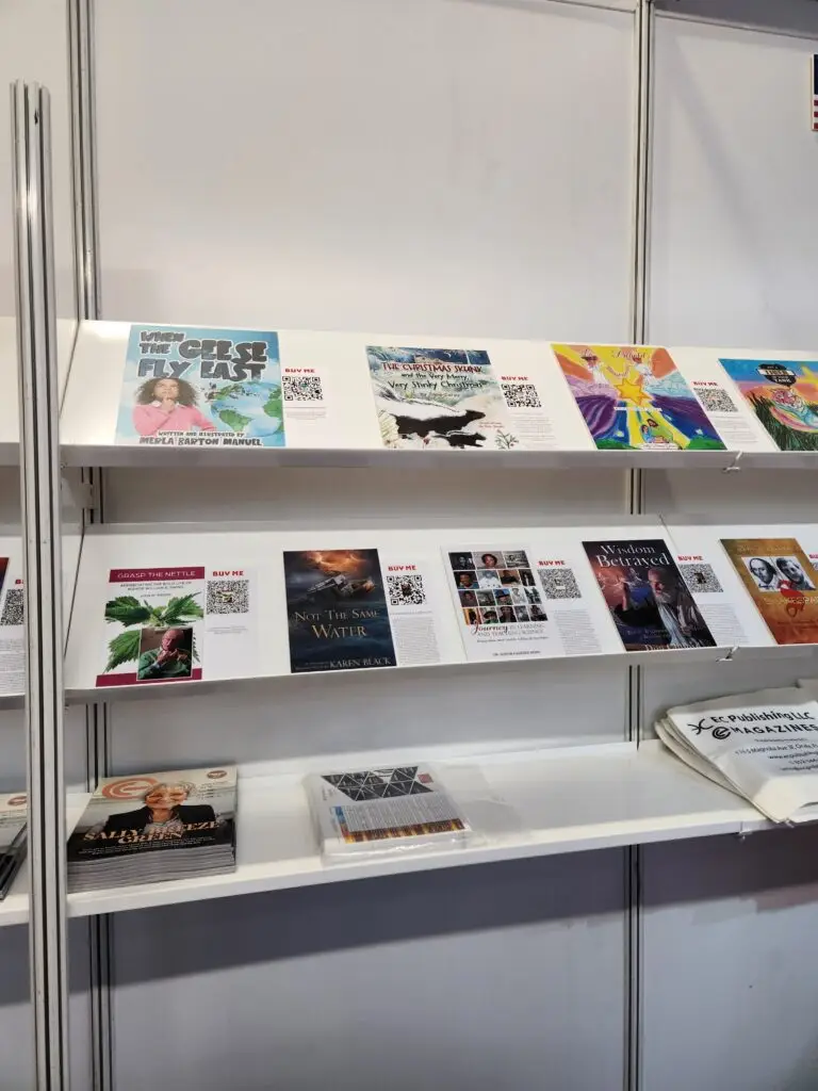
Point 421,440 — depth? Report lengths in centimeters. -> 116.4 centimeters.
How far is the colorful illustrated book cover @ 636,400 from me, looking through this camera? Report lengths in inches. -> 50.5 inches.
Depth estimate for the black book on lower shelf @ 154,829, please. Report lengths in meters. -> 1.134 meters.
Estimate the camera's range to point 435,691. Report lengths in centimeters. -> 142.6 centimeters.
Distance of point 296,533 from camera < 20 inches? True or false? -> False.
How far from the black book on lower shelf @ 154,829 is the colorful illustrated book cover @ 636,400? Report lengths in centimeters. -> 86.6 centimeters.
